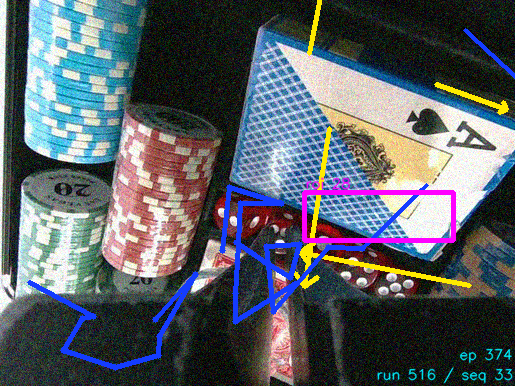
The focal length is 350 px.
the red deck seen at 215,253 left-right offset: Left: 30 mm
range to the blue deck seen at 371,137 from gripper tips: 58 mm
